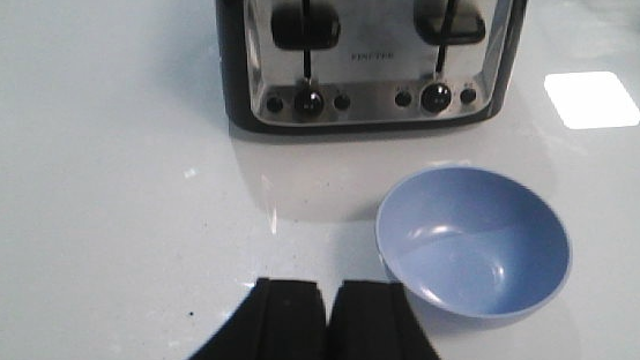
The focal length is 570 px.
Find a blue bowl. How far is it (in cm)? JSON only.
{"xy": [469, 239], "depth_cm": 45.4}
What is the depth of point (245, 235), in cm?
46.5
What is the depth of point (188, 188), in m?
0.499
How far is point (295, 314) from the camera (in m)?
0.103
